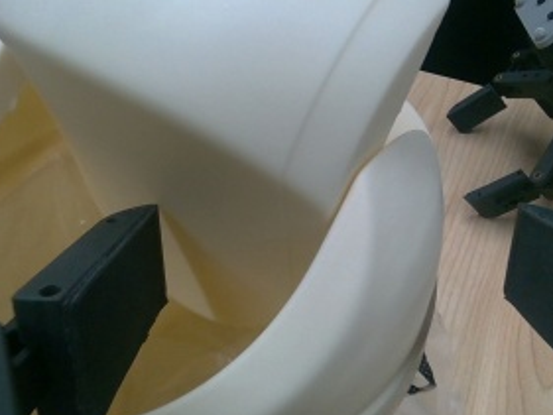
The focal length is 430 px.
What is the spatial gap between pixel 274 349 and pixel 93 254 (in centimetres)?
3.5

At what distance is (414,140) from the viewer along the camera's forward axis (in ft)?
0.277

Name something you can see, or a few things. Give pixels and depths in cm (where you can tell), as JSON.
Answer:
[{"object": "large bowl", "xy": [386, 262], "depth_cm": 7.5}, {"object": "tilted small bowl", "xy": [219, 75]}]

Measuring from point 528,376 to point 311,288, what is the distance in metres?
0.206

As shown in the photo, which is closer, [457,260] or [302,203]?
[302,203]

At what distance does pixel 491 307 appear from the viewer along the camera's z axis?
0.245 metres

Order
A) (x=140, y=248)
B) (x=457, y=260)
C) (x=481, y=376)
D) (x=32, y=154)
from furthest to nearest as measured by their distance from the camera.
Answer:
(x=457, y=260), (x=481, y=376), (x=32, y=154), (x=140, y=248)

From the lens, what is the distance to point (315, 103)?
71 millimetres

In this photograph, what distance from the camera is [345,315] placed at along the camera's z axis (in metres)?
0.072

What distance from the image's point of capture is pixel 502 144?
34.3cm

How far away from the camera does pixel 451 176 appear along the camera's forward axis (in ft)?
1.057

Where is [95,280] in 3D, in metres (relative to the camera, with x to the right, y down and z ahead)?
(-0.029, 0.012, 0.069)

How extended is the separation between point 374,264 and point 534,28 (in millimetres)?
240

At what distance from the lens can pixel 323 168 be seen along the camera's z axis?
0.073 metres

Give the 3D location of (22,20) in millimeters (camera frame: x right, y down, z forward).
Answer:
(-50, -37, 85)

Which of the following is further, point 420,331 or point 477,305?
point 477,305

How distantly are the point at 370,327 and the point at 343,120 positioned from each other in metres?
0.037

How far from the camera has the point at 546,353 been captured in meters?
0.225
